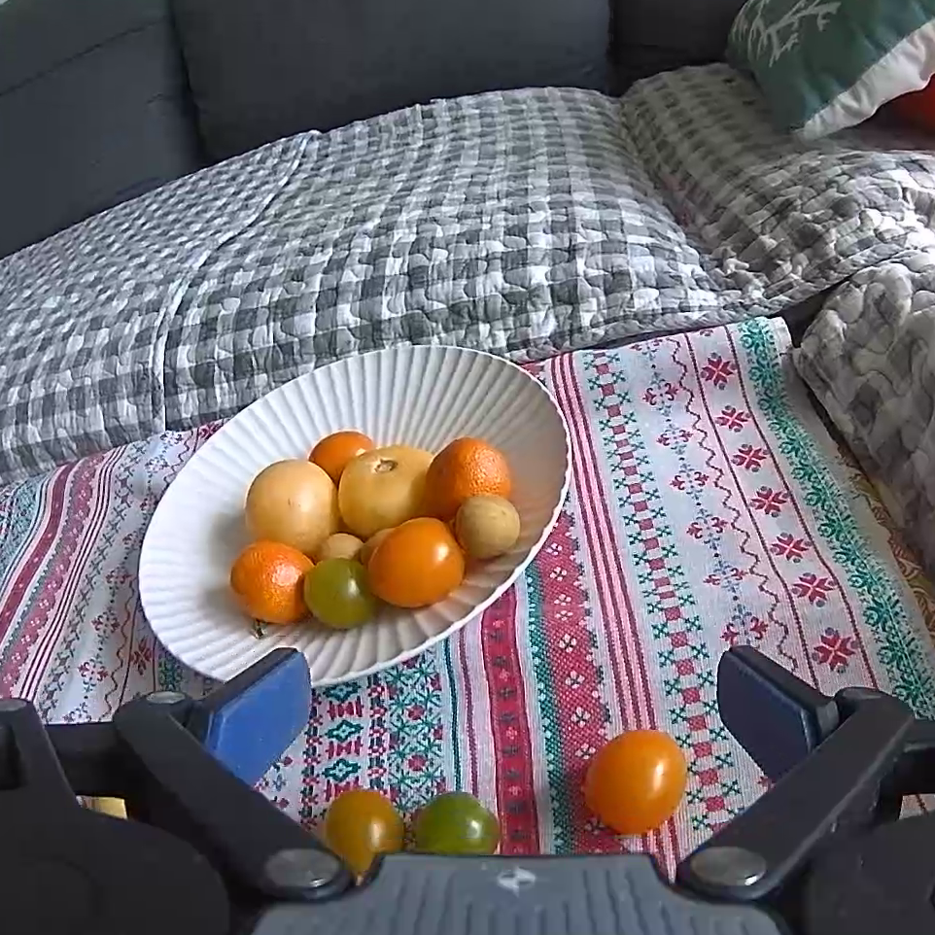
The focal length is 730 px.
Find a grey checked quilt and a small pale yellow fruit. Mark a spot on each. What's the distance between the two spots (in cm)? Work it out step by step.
Grey checked quilt: at (510, 225), depth ≈ 44.7 cm
Small pale yellow fruit: at (483, 523), depth ≈ 27.2 cm
Offset in the image plane ≈ 18.3 cm
Depth offset = 44.7 - 27.2 = 17.5 cm
Total distance = √(offset in the image plane² + depth offset²) = √(18.3² + 17.5²) = 25.3 cm
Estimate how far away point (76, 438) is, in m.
0.454
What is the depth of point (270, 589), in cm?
28.1
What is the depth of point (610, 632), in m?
0.270
